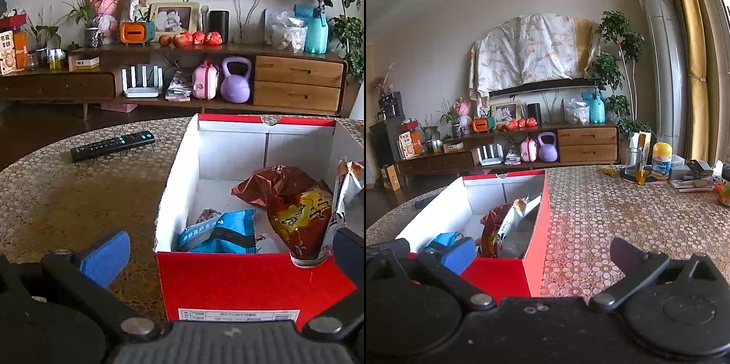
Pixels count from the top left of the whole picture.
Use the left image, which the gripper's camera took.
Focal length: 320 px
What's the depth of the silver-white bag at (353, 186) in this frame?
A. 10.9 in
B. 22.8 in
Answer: A. 10.9 in
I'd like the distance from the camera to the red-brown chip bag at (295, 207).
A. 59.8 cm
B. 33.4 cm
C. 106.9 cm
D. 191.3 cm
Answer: B. 33.4 cm
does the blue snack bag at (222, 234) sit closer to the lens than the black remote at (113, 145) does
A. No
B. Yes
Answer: B. Yes
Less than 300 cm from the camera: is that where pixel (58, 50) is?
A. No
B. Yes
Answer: B. Yes
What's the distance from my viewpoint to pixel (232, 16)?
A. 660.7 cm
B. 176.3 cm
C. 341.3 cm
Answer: B. 176.3 cm
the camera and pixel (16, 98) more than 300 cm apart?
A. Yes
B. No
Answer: B. No
